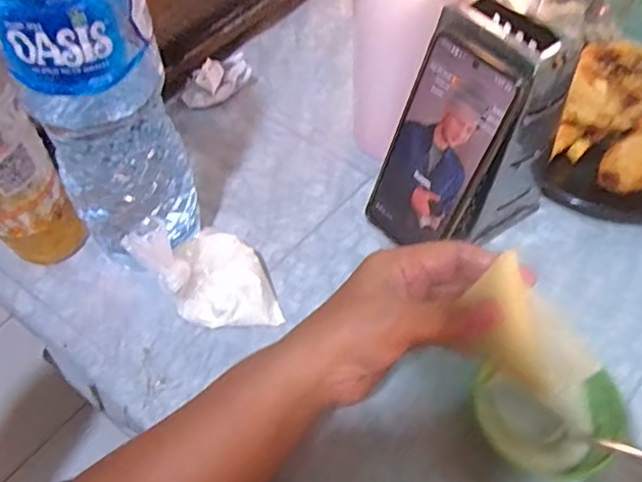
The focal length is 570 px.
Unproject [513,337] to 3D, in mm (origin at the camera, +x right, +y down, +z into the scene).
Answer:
(101, 51, 292)

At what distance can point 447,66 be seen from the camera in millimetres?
394

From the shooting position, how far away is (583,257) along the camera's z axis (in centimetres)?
46.9

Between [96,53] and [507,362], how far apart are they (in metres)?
0.270

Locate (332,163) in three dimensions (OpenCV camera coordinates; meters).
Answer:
(0.011, -0.070, 0.535)

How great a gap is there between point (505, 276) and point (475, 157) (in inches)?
5.32

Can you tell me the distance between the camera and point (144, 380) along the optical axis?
41.4cm

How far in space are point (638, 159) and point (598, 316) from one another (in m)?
0.147

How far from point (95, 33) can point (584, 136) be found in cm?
41.3

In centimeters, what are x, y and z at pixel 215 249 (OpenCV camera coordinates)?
(-8.1, 0.8, 44.2)

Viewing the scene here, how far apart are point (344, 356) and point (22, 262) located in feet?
1.020

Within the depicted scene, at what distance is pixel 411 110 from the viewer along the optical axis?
1.405 feet

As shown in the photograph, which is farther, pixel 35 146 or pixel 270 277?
pixel 270 277

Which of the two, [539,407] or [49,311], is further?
[49,311]

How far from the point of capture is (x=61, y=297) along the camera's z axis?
0.457 meters

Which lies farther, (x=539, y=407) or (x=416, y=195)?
(x=416, y=195)

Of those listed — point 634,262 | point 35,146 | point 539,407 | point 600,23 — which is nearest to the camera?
point 539,407

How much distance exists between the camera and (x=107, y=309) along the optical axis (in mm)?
446

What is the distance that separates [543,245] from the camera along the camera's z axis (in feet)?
1.561

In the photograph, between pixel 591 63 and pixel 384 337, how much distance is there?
401 mm

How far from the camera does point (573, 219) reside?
1.625ft

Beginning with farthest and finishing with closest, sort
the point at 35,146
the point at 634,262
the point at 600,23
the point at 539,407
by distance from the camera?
the point at 600,23 > the point at 634,262 > the point at 35,146 > the point at 539,407

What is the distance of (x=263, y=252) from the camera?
0.483 metres
